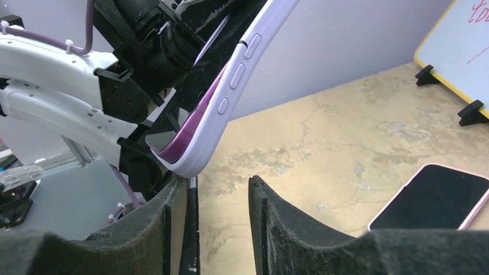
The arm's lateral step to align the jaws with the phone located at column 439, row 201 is 258 millimetres to the right.
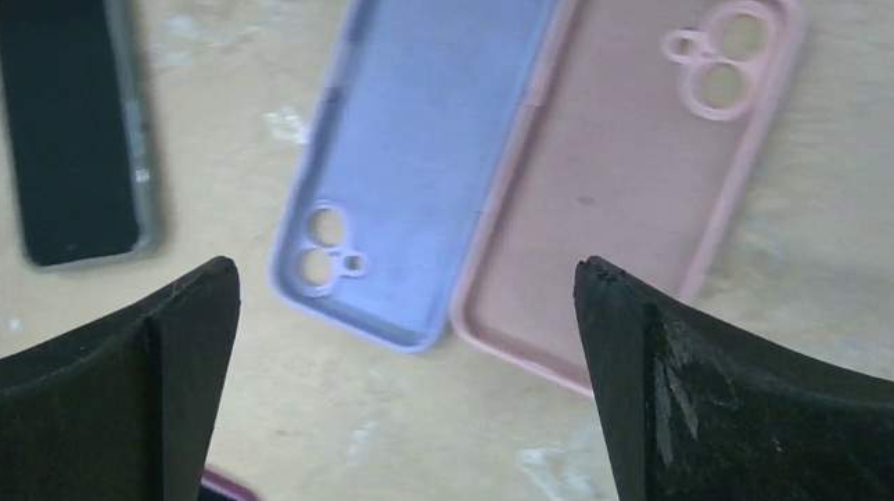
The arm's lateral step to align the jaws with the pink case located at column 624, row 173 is 78 millimetres to the right.
